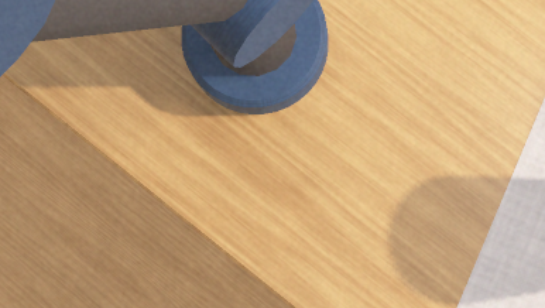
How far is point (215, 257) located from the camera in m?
1.810

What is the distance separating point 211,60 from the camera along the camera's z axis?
956mm

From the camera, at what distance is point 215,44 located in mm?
786

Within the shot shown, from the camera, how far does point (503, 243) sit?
96.3 centimetres
